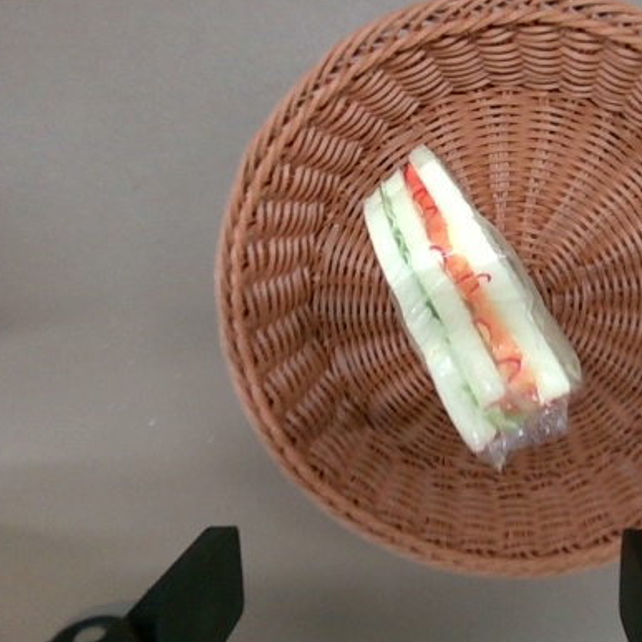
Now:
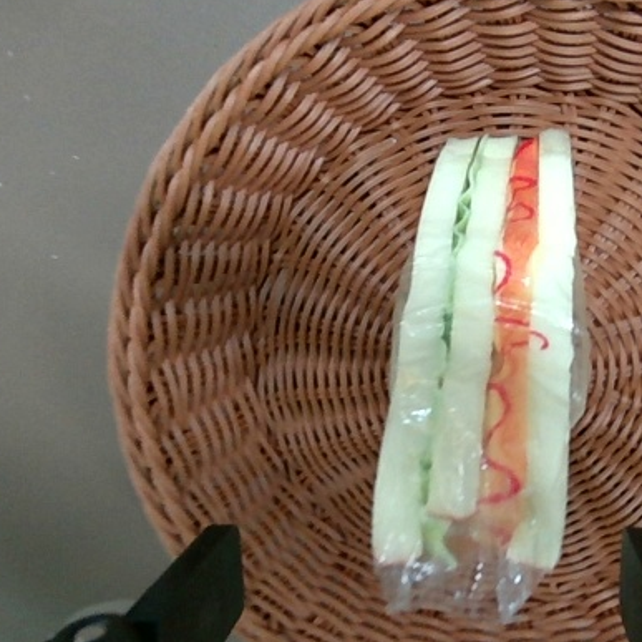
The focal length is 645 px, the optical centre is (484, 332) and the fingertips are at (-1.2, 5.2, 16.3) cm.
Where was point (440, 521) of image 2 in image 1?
[492, 409]
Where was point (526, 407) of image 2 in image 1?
[497, 318]
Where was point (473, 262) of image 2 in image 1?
[422, 263]
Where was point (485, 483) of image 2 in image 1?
[503, 374]
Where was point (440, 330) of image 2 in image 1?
[429, 313]
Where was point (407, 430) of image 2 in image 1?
[445, 377]
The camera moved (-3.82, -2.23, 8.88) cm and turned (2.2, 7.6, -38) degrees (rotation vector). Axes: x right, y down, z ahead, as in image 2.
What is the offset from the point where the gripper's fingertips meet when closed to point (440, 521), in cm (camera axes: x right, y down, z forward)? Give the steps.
In image 1: (492, 409)
Lens distortion: small
With the camera's turn undone = (492, 409) rotated by (-2.2, -7.6, 38) degrees = (354, 394)
Disparity in y = 394 - 521 = -127 px
Pixels from centre = 394 - 332 = 62 px
Depth = (focal length * move down - pixels from centre * move ahead) / disparity = (645 * (-2.23) - 62 * 8.88) / (-127) = (-1438.35 - 550.56) / (-127) = -1988.91 / (-127) = 15.7 cm
Right of the camera = (x - centre x) * depth / focal length = (440 - 484) * 15.7 / 645 = -1.1 cm
Down from the camera = (y - centre y) * depth / focal length = (521 - 332) * 15.7 / 645 = 4.6 cm
From the fingertips = (right, down, depth) - fingertips = (-1.1, 4.6, 15.7) - (-1.2, 5.2, 16.3) = (0.1, -0.6, -0.6) cm
Is that point where the fingertips would close? yes
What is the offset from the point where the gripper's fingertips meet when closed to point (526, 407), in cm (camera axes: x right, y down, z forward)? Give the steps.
In image 1: (497, 318)
Lens distortion: small
With the camera's turn undone = (497, 318) rotated by (-2.2, -7.6, 38) degrees = (415, 325)
Disparity in x = 415 - 526 = -111 px
Pixels from centre = 415 - 484 = -69 px
Depth = (focal length * move right - pixels from centre * move ahead) / disparity = (645 * (-3.82) - (-69) * 8.88) / (-111) = (-2463.9 - (-612.72)) / (-111) = -1851.18 / (-111) = 16.7 cm
Right of the camera = (x - centre x) * depth / focal length = (526 - 484) * 16.7 / 645 = 1.1 cm
Down from the camera = (y - centre y) * depth / focal length = (407 - 332) * 16.7 / 645 = 1.9 cm
From the fingertips = (right, down, depth) - fingertips = (1.1, 1.9, 16.7) - (-1.2, 5.2, 16.3) = (2.3, -3.3, 0.4) cm
Is that point where the fingertips would close? no
